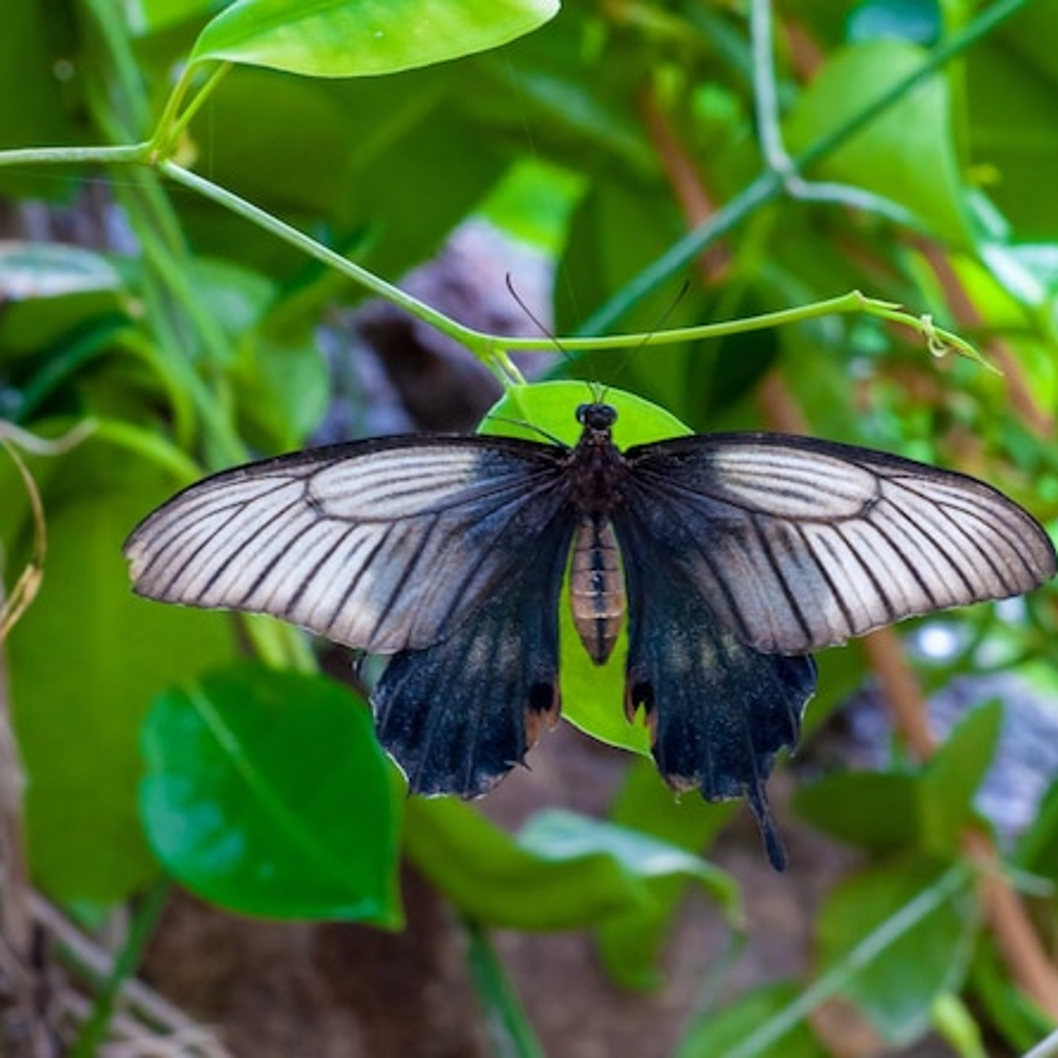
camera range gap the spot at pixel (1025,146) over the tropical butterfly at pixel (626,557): 16.0cm
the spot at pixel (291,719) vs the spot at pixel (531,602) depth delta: 7.2cm
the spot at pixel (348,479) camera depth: 32.6cm
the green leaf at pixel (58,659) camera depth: 43.9cm
